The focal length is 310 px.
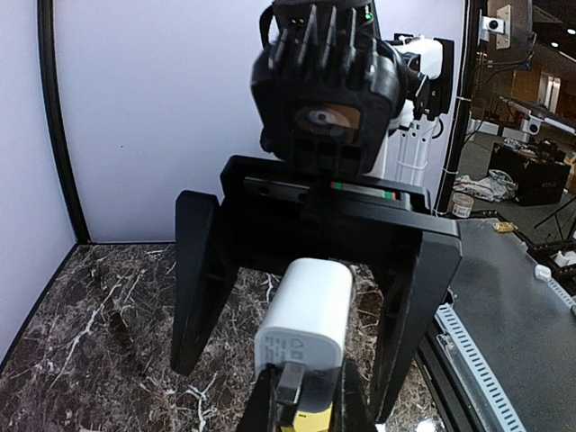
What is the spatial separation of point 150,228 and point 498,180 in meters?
3.646

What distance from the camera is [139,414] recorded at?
1.102 feet

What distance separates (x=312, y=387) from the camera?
85 millimetres

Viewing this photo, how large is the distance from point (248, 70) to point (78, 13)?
435 mm

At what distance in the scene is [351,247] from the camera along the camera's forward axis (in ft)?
0.466

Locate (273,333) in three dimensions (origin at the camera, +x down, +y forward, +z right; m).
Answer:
(0.033, 0.085, -0.002)

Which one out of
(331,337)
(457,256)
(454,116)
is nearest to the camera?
(331,337)

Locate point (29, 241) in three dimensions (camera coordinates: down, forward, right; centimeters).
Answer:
(5.3, 51.8, -54.8)

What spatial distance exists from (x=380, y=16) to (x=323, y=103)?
2.210ft

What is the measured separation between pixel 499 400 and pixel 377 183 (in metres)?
0.462

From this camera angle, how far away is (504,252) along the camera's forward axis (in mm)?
680

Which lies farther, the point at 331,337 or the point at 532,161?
the point at 532,161

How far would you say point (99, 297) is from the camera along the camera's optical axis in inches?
20.93

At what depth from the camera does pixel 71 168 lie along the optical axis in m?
0.666

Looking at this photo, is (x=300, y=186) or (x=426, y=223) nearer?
(x=426, y=223)

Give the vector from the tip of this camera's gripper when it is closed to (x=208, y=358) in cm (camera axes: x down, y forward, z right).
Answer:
(16.4, 34.4, -11.4)

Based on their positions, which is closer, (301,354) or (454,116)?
(301,354)

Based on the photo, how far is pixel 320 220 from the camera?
131 mm

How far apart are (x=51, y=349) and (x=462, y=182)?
3.703m

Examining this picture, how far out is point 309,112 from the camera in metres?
0.089

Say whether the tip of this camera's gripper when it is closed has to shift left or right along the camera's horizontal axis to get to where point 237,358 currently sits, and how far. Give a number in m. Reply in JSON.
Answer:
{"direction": "left", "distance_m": 0.069}

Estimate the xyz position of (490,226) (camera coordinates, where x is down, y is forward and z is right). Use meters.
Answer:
(0.027, 0.798, 0.642)

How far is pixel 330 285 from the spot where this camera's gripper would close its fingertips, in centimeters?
3.5

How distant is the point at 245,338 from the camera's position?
18.74 inches

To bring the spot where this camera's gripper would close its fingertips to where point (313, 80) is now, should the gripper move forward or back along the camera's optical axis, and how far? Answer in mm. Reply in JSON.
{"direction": "back", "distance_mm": 18}

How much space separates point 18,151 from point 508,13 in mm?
1166

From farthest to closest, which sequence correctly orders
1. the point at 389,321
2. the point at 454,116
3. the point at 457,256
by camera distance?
1. the point at 454,116
2. the point at 389,321
3. the point at 457,256
